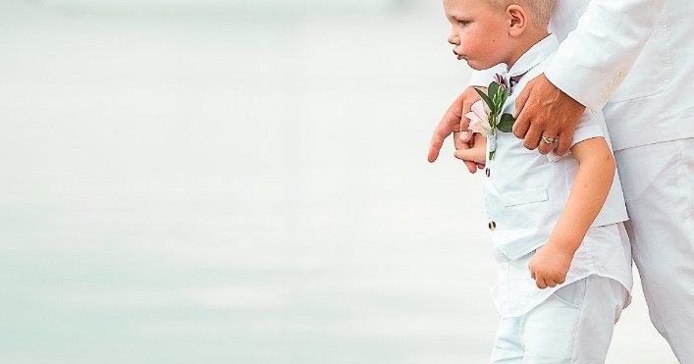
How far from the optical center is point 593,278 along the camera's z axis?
4.76m

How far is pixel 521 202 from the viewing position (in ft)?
15.8

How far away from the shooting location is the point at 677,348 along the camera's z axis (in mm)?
5085

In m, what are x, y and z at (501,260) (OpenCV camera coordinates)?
(0.27, 0.14, 4.97)

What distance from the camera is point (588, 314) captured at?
477 centimetres

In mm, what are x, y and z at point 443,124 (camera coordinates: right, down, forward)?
(182, -110, 5300)

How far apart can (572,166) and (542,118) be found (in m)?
0.18

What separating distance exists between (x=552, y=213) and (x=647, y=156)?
240 millimetres

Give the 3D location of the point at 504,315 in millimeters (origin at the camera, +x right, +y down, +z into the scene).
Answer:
(279, 237, 4957)

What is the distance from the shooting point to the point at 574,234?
14.9 ft

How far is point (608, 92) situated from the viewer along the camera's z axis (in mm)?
4635

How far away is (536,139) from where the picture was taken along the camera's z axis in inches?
183

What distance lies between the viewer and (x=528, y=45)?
489cm

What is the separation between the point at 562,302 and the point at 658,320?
422mm

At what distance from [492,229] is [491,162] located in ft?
0.44

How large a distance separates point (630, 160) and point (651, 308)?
0.35 m

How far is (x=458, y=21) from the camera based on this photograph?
483 centimetres

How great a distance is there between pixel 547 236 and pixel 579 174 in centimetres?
18
